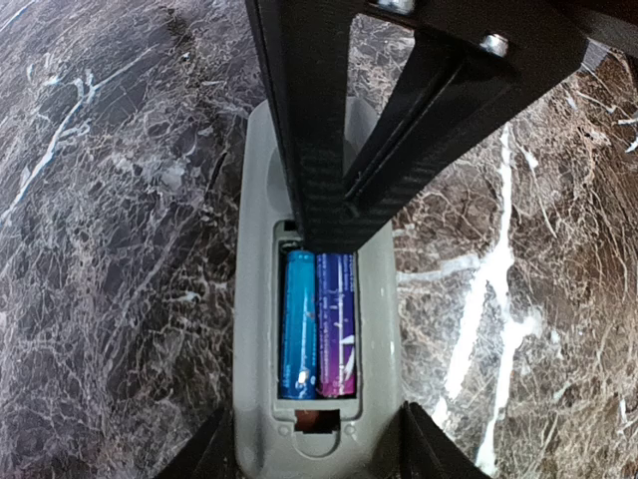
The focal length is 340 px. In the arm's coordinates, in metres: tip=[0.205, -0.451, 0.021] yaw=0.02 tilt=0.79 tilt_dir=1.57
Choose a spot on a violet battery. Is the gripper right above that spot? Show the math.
Violet battery: pixel (335, 268)
Spot straight below the gripper: (318, 422)
Offset right in the picture: about 0.005 m
Offset up in the picture: about 0.044 m
Picture right, in the arm's axes = (cos(yaw), sin(yaw)) = (cos(0.02), sin(0.02)) = (1.000, 0.020)
Picture up, in the arm's axes = (-sin(yaw), cos(yaw)) = (-0.020, 1.000)
Move = offset right * picture right + offset up * picture up = 0.005 * (1.000, 0.020) + 0.044 * (-0.020, 1.000) = (0.004, 0.044) m
Target = tip + move = (0.205, -0.451) + (0.004, 0.044) = (0.209, -0.407) m
Distance to move = sqrt(0.004^2 + 0.044^2) = 0.044 m
Lined up (within 0.02 m)? 0.044 >= 0.02, so no
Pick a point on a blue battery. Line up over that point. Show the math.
Blue battery: pixel (297, 379)
Spot straight below the gripper: (318, 422)
Offset right in the picture: about -0.006 m
Offset up in the picture: about 0.013 m
Picture right, in the arm's axes = (cos(yaw), sin(yaw)) = (cos(0.02), sin(0.02)) = (1.000, 0.020)
Picture up, in the arm's axes = (-sin(yaw), cos(yaw)) = (-0.020, 1.000)
Move = offset right * picture right + offset up * picture up = -0.006 * (1.000, 0.020) + 0.013 * (-0.020, 1.000) = (-0.006, 0.013) m
Target = tip + move = (0.205, -0.451) + (-0.006, 0.013) = (0.199, -0.438) m
Distance to move = sqrt((-0.006)^2 + 0.013^2) = 0.014 m
Lined up already (within 0.02 m)? 0.014 < 0.02, so yes
